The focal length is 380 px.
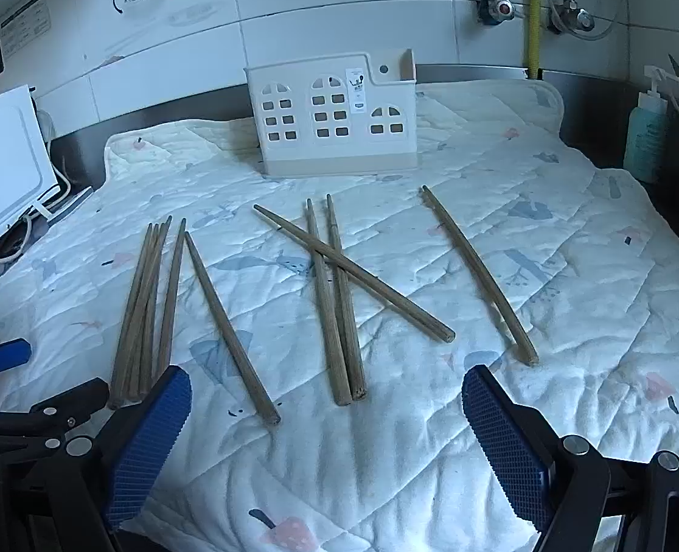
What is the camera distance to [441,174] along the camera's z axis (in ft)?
1.315

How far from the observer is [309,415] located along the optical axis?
0.170m

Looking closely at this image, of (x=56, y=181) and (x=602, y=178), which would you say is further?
(x=56, y=181)

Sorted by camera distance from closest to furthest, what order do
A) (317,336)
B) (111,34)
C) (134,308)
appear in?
1. (317,336)
2. (134,308)
3. (111,34)

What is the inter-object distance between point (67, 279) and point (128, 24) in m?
0.481

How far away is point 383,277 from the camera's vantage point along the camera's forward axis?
255mm

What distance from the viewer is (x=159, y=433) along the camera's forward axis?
0.086m

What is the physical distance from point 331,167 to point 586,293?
1.011 ft

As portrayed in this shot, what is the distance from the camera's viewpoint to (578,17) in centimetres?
34.7

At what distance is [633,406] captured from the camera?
0.445ft

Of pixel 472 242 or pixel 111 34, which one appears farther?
pixel 111 34

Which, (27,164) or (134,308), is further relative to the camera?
(27,164)

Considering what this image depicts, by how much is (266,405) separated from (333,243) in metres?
0.155

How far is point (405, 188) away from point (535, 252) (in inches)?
6.31

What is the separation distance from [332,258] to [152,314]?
138 mm

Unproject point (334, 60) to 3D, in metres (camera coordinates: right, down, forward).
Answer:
(-0.003, -0.227, 0.350)

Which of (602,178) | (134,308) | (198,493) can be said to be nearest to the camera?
(198,493)

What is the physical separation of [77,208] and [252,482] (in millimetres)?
533

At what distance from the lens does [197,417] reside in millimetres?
173

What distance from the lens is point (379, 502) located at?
13.5cm

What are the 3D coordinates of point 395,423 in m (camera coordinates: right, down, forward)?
(0.026, 0.067, 0.161)

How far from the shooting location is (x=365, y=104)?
0.377 m

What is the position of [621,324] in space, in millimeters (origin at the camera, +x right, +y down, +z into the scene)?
(176, 31, 183)
